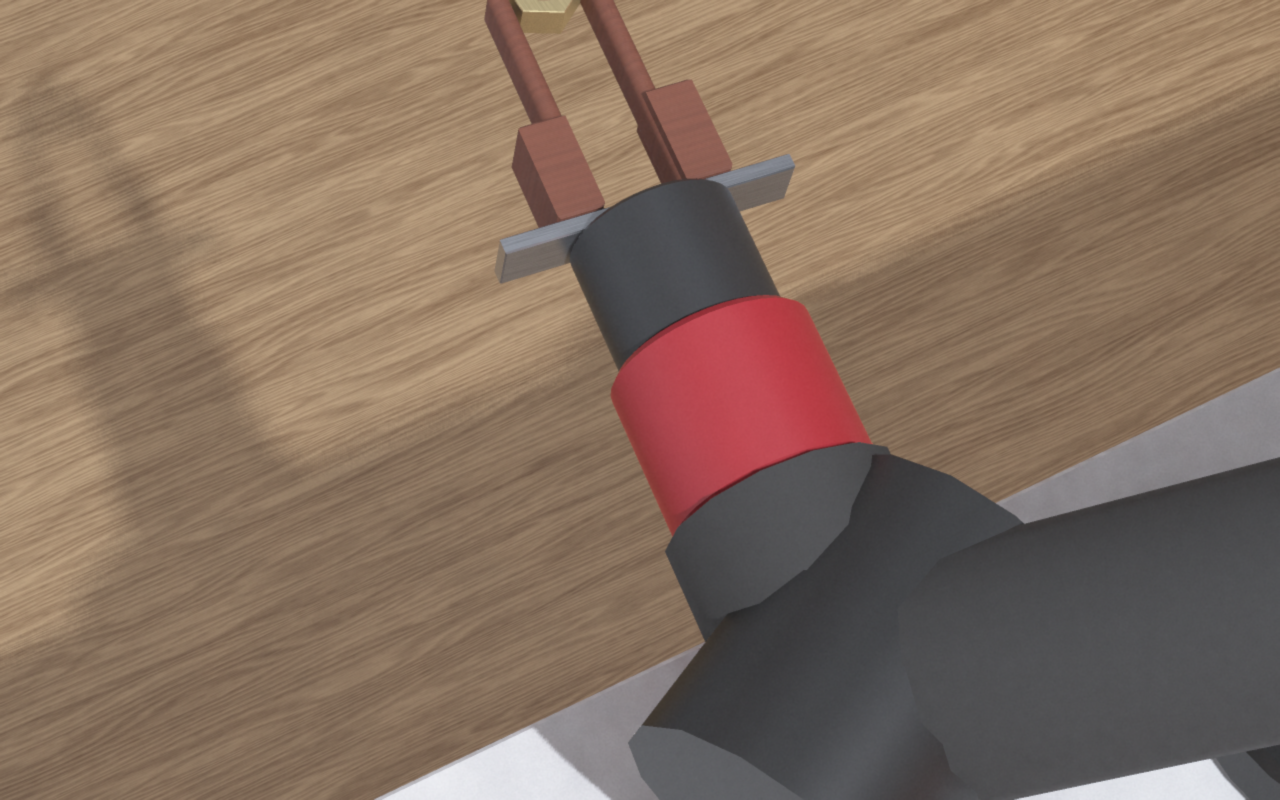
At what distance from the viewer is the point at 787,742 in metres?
0.84

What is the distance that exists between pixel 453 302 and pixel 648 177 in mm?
181

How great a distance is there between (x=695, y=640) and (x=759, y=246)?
32.3 cm

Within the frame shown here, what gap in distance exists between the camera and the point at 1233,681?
0.81 m

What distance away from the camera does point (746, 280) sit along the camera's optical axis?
93.3cm

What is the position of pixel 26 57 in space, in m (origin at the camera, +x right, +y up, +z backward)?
(-0.476, 0.266, -2.211)

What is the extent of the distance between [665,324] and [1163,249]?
1.26 m

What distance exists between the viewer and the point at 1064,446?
2.05 metres

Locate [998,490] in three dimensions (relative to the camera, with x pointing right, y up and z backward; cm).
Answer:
(25.5, -6.4, -203.1)

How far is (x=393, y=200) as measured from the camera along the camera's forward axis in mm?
2148

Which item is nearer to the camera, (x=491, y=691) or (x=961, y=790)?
(x=961, y=790)

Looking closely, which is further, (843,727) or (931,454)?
(931,454)

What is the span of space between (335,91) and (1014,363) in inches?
22.12

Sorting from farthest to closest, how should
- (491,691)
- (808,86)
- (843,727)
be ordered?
(808,86) → (491,691) → (843,727)

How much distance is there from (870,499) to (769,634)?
5.6 cm

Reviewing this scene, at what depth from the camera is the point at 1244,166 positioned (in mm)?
2158

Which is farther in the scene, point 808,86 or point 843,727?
point 808,86

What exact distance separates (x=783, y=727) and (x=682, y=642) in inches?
44.78

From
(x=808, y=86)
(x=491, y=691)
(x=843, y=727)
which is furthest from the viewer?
(x=808, y=86)

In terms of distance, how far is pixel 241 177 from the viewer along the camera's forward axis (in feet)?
7.08

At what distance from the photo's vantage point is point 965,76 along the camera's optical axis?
2.20 meters

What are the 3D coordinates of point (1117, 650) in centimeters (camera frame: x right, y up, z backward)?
(13.7, -7.2, -81.7)

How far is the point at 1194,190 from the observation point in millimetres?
2148
